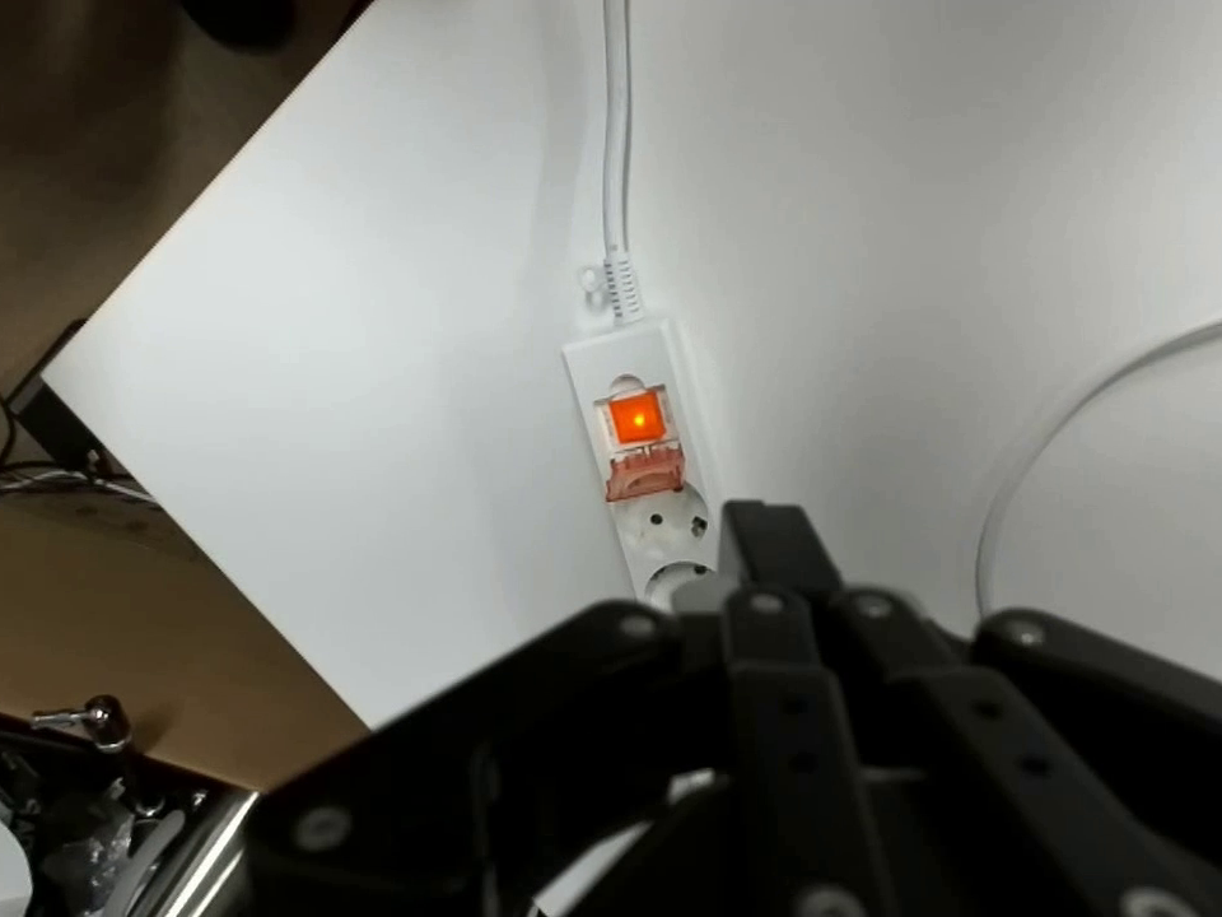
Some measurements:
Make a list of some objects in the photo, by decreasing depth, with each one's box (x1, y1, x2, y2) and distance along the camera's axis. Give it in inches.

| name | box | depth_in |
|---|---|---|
| white cable | [101, 809, 186, 917] | 35.0 |
| metal tool | [31, 695, 134, 754] | 31.4 |
| white power strip | [563, 320, 720, 609] | 16.0 |
| white cable | [602, 0, 643, 325] | 15.8 |
| white plastic part | [603, 251, 644, 325] | 15.8 |

